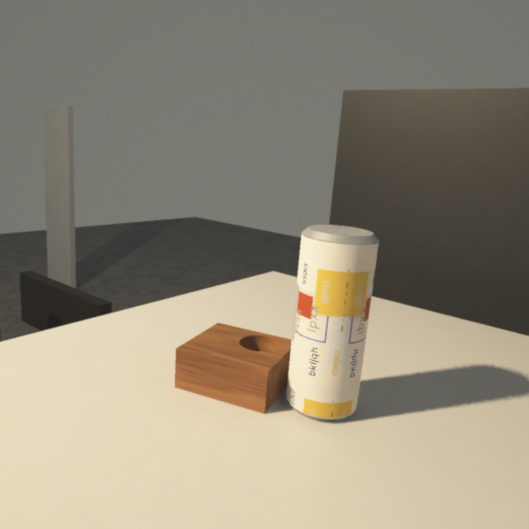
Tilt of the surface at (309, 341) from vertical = 0 deg
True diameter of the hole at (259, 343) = 3 cm
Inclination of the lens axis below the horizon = 13 deg
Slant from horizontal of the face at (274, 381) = 90 deg
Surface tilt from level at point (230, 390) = 90 deg
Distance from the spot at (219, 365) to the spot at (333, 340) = 9 cm
